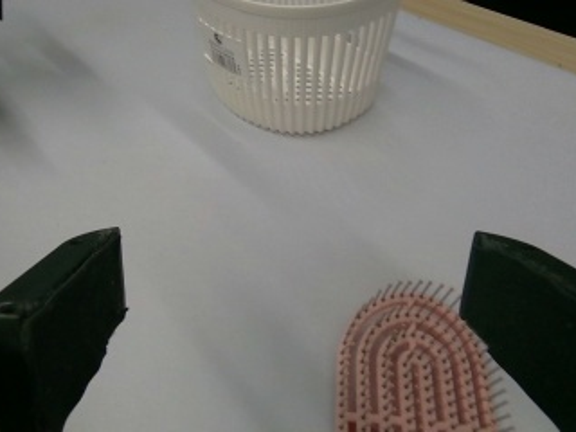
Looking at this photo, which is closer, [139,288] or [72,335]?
[72,335]

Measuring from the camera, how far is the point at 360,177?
276mm

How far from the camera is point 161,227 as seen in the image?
253mm

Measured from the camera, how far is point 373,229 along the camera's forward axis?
9.83 inches

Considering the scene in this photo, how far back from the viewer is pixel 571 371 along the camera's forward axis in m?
0.070

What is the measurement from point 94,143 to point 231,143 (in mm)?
112

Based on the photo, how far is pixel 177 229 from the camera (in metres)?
0.251

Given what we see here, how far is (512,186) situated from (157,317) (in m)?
0.239

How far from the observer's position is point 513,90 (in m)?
0.325

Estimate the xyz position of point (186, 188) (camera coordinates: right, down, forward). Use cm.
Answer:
(-7.2, -2.0, 27.3)

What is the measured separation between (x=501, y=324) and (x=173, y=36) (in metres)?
0.405

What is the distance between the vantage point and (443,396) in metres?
0.183

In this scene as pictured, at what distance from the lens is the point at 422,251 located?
0.241 meters

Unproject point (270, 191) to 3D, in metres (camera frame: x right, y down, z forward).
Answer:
(-0.012, -0.017, 0.269)

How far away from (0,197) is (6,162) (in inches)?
1.44

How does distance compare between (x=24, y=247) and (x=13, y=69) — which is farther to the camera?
(x=13, y=69)

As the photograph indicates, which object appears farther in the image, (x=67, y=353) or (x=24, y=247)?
(x=24, y=247)

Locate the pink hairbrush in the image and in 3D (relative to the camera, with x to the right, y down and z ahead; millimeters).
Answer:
(414, 366), at (60, 71, 191)
